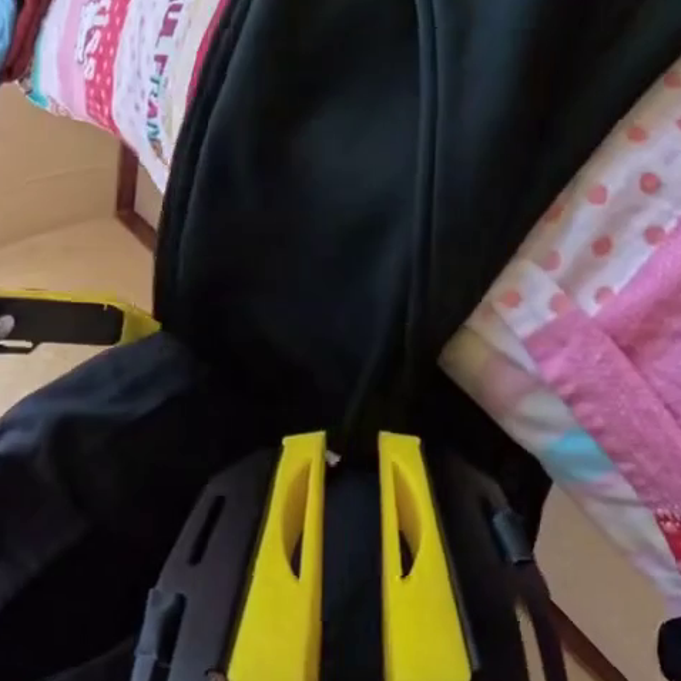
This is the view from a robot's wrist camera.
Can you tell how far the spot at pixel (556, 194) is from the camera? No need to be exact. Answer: About 0.14 m
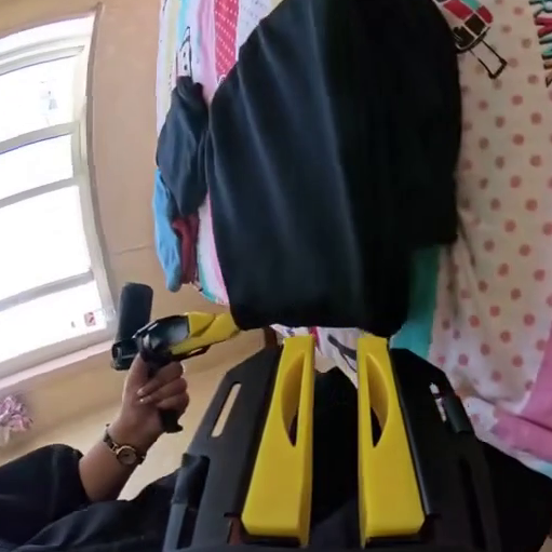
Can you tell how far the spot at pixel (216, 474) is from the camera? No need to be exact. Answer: About 0.06 m
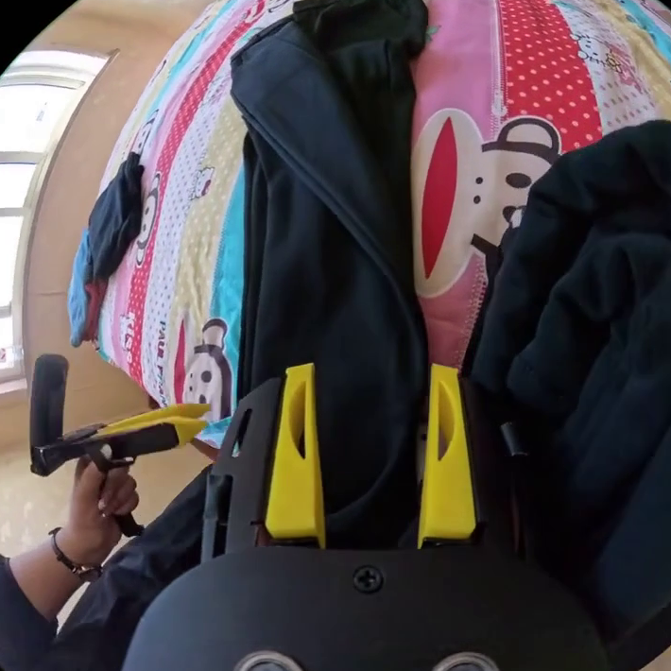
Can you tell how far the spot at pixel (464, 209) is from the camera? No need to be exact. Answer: About 0.19 m
